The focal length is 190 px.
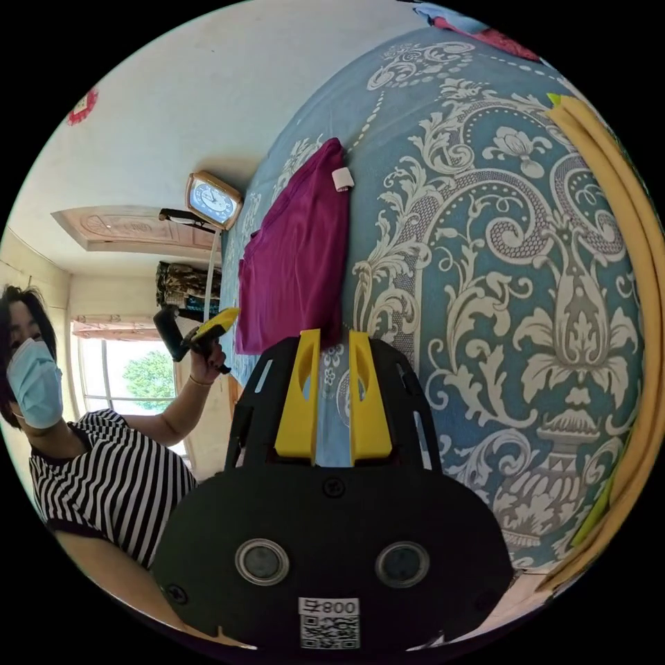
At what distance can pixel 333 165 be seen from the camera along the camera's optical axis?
0.230m

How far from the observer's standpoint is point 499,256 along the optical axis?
0.103m

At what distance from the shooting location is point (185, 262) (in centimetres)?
209.9

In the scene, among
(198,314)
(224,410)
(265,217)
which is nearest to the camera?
(265,217)

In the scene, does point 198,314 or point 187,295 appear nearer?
point 187,295

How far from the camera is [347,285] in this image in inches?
9.16

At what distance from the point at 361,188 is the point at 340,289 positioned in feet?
0.476

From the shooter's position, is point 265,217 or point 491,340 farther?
point 265,217

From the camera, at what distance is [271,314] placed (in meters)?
0.423

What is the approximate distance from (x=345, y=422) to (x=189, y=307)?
3202mm

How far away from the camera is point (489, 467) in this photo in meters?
0.095

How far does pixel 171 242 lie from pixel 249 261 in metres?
2.179

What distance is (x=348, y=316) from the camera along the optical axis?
0.751 ft

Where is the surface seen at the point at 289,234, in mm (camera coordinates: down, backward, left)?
(-216, -367, 98)

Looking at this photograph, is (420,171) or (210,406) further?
(210,406)

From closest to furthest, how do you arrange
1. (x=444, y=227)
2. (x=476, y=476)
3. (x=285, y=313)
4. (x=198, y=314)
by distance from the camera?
(x=476, y=476), (x=444, y=227), (x=285, y=313), (x=198, y=314)

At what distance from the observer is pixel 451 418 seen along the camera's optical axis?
0.126m

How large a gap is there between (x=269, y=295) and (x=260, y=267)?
5.24 inches

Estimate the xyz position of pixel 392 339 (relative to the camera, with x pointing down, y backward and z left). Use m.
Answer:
(0.002, -0.178, -0.053)

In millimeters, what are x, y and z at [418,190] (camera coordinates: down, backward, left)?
(-147, -151, -83)

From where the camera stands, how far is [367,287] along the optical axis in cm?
20.7

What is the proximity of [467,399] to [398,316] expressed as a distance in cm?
9.3

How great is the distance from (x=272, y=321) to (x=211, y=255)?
4.026ft
